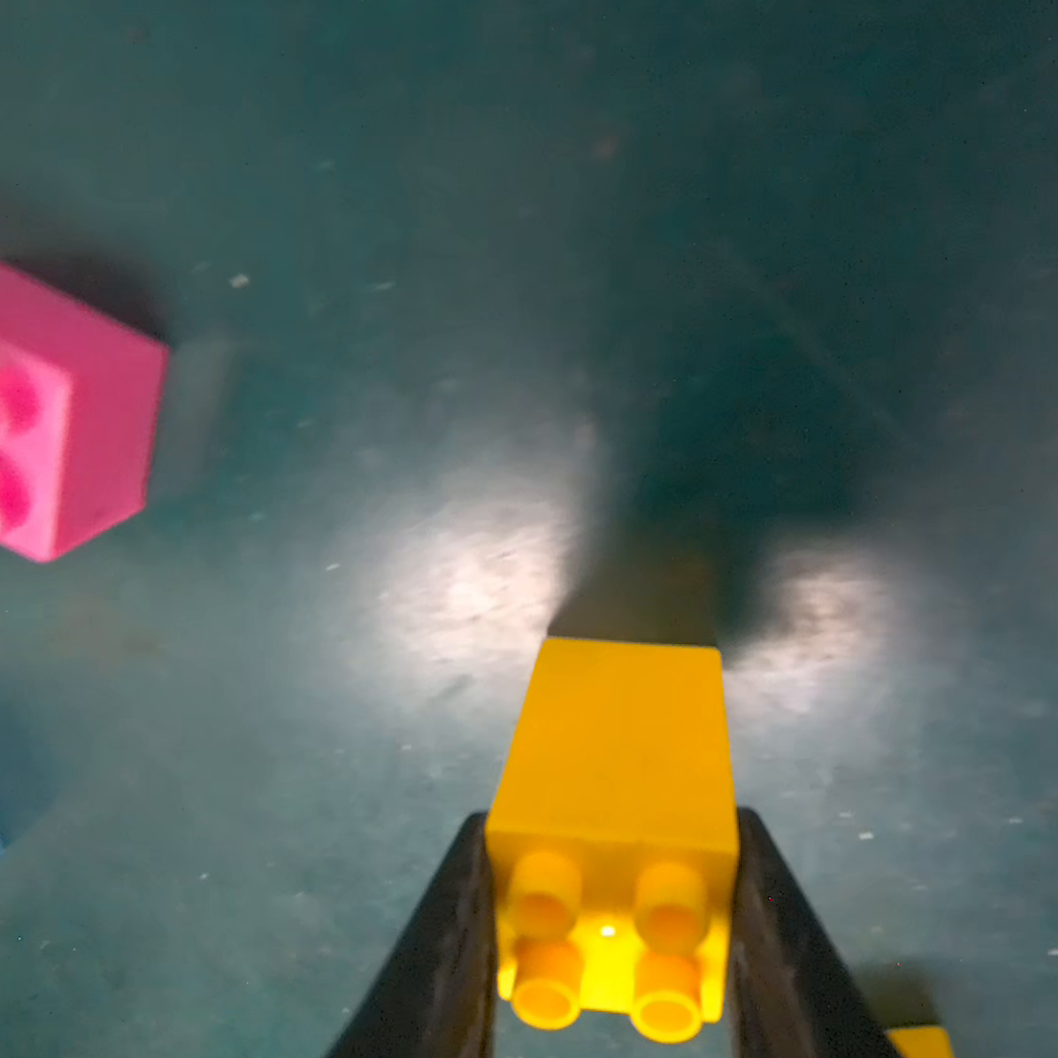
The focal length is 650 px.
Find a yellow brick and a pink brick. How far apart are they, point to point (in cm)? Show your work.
Yellow brick: pixel (614, 829), depth ≈ 8.0 cm
Pink brick: pixel (1, 386), depth ≈ 9.0 cm
Offset across the image ≈ 10.0 cm
Depth offset = 9.0 - 8.0 = 1.0 cm
Straight-line distance = sqrt(offset across the image^2 + depth offset^2) = sqrt(10.0^2 + 1.0^2) = 10.0 cm
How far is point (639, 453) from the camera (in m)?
0.10
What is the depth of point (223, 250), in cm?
10.2
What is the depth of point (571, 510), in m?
0.11
